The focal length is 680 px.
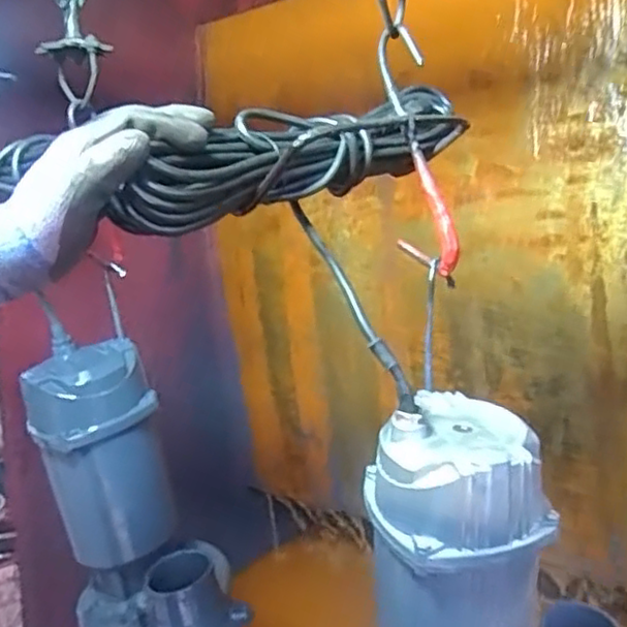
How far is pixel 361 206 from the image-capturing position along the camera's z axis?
4.639ft

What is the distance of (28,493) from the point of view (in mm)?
1446

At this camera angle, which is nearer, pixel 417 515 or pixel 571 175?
pixel 417 515

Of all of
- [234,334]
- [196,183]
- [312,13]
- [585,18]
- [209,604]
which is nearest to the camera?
[196,183]

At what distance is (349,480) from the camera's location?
162.2 cm

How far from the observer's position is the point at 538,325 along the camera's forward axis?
1.238m

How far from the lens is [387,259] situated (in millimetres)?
1420

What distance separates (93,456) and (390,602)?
37.1cm

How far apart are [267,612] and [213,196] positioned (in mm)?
1490

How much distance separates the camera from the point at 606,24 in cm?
109.4

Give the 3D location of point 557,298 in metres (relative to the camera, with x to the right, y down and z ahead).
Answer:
(0.442, -0.029, 1.202)

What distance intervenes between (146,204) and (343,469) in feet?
4.181

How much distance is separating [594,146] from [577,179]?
62mm

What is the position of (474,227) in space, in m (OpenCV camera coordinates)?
(0.312, -0.167, 1.282)

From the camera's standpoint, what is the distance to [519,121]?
3.880ft

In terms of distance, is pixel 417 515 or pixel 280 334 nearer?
pixel 417 515

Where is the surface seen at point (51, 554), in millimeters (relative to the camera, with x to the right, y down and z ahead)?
(-534, 487, 1463)

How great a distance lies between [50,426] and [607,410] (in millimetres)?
919

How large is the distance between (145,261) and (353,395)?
25.05 inches

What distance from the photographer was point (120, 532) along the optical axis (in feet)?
2.620

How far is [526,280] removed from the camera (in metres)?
1.228

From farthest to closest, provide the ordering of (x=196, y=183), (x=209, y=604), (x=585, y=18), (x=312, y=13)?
(x=312, y=13) → (x=585, y=18) → (x=209, y=604) → (x=196, y=183)

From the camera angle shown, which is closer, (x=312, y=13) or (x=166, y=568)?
(x=166, y=568)
